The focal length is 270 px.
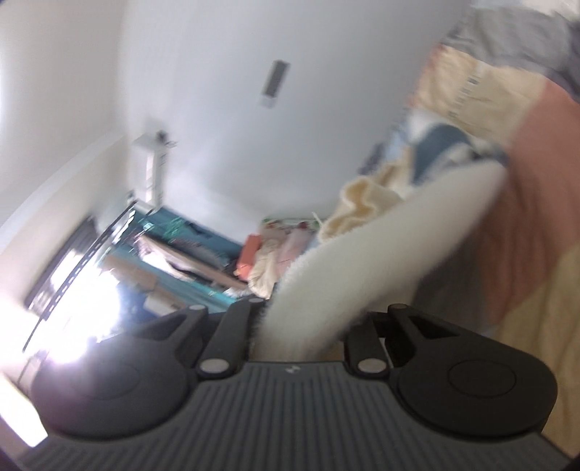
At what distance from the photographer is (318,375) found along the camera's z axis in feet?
0.17

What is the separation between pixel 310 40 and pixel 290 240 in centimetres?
144.8

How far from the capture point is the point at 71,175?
150.4 cm

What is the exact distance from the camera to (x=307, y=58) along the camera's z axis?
1.44 meters

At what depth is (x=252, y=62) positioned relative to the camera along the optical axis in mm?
1517

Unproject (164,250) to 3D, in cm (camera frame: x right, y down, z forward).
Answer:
(-95.8, 21.0, 184.7)

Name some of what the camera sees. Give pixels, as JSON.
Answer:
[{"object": "bright window", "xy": [73, 308]}, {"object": "bedspread", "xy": [544, 181]}]

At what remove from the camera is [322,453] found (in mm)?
32

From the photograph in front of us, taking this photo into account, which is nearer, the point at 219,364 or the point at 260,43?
the point at 219,364

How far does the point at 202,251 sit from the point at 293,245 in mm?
698

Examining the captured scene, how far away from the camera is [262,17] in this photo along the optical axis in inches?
51.05

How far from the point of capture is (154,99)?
5.869 feet

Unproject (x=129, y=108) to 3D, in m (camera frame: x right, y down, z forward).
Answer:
(-1.405, -0.968, 1.862)

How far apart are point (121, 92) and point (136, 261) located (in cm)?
141.4

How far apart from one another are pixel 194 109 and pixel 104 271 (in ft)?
4.51

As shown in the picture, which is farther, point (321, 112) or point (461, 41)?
point (321, 112)

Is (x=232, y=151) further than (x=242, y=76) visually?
Yes

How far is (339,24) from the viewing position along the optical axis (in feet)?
4.10
